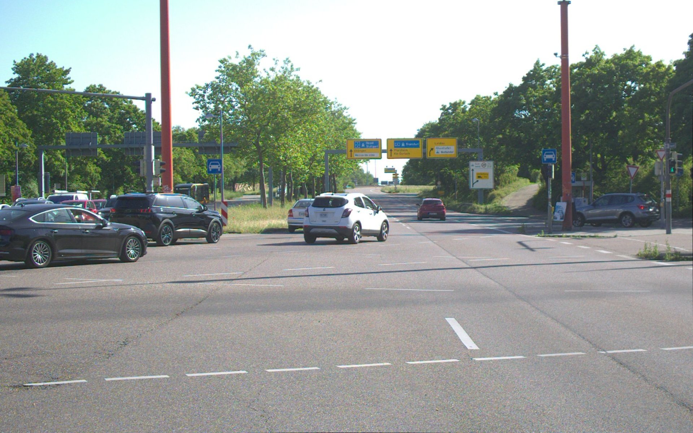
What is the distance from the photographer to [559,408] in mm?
9236

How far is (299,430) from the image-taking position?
27.2ft

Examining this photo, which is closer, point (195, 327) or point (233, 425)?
point (233, 425)

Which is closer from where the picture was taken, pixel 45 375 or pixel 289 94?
pixel 45 375

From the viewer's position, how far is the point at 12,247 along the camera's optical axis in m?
25.4

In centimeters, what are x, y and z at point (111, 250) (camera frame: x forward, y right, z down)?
(2770, -521, 85)

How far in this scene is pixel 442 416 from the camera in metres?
8.95

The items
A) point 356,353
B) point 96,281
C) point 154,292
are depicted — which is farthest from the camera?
point 96,281

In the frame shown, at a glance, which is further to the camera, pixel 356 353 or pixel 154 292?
pixel 154 292

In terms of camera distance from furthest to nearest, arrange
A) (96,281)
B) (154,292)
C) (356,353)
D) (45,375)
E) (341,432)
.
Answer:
(96,281) > (154,292) > (356,353) > (45,375) > (341,432)

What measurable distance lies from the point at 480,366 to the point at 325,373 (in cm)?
151

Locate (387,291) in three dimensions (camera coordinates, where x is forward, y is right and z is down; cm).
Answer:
(1988, 70, 126)

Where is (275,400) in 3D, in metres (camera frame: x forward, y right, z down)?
(9.63, -0.54, 1.46)

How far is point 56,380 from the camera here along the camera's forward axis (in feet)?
34.9

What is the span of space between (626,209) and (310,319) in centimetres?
4667

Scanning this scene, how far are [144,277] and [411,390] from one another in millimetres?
13620

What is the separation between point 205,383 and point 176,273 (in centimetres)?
1403

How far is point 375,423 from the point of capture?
8565 mm

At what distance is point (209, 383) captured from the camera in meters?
10.4

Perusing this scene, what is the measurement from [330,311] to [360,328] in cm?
211

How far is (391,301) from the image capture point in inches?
713

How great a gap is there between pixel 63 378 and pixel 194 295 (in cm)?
824

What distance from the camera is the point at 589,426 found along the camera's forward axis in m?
8.48
